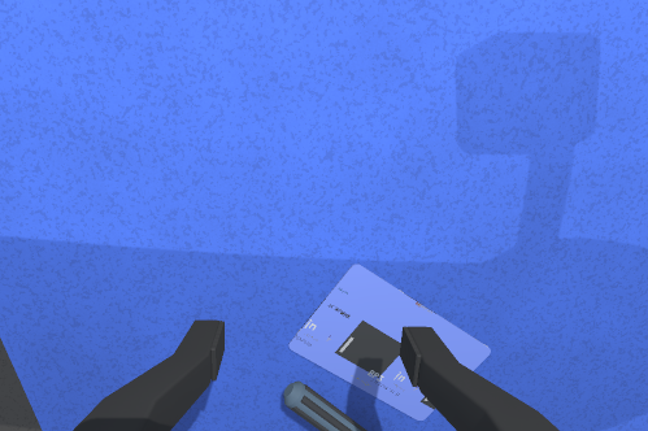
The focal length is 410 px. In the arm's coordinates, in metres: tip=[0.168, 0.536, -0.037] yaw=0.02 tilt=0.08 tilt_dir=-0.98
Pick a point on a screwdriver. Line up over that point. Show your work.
Screwdriver: pixel (334, 423)
Spot straight below the gripper: (305, 287)
Gap right in the image: about 0.016 m
Gap up in the image: about -0.066 m
Image right, in the arm's axes = (cos(yaw), sin(yaw)) = (cos(0.02), sin(0.02)) = (1.000, 0.020)
Image up, in the arm's axes = (-sin(yaw), cos(yaw)) = (-0.020, 1.000)
Move = gap right * image right + gap up * image up = 0.016 * (1.000, 0.020) + (-0.066) * (-0.020, 1.000) = (0.017, -0.066) m
Goal = tip + move = (0.168, 0.536) + (0.017, -0.066) = (0.185, 0.470) m
Distance to move = sqrt(0.017^2 + (-0.066)^2) = 0.068 m
Already lined up (within 0.02 m)? 0.068 >= 0.02, so no
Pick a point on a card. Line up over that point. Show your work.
Card: pixel (372, 339)
Spot straight below the gripper: (305, 287)
Gap right in the image: about 0.033 m
Gap up in the image: about -0.028 m
Image right, in the arm's axes = (cos(yaw), sin(yaw)) = (cos(0.02), sin(0.02)) = (1.000, 0.020)
Image up, in the arm's axes = (-sin(yaw), cos(yaw)) = (-0.020, 1.000)
Move = gap right * image right + gap up * image up = 0.033 * (1.000, 0.020) + (-0.028) * (-0.020, 1.000) = (0.034, -0.027) m
Goal = tip + move = (0.168, 0.536) + (0.034, -0.027) = (0.202, 0.509) m
Distance to move = sqrt(0.034^2 + (-0.027)^2) = 0.043 m
Already lined up (within 0.02 m)? 0.043 >= 0.02, so no
